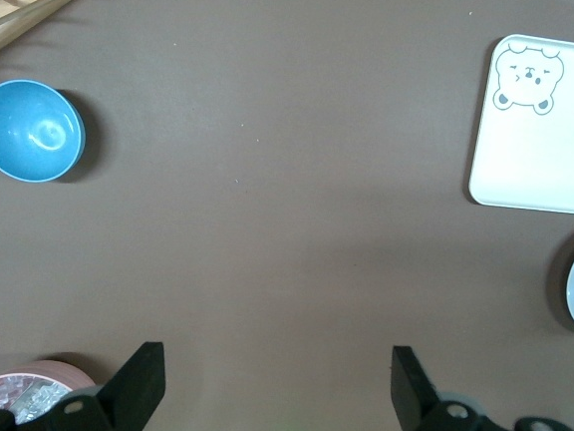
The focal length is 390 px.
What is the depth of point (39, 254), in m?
0.60
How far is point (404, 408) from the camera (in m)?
0.13
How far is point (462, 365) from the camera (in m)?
0.70
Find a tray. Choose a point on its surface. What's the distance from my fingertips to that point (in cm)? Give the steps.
Where the fingertips would meet: at (278, 367), depth ~ 16.4 cm
Tray: at (546, 149), depth ~ 63.8 cm
Forward = object depth - fingertip depth = 63.8 - 16.4 = 47.4 cm
Right of the fingertips ~ 41.6 cm
Down from the fingertips ~ -18.2 cm
Straight-line distance = sqrt(forward**2 + right**2 + down**2) = sqrt(47.4**2 + 41.6**2 + (-18.2)**2) = 65.6 cm
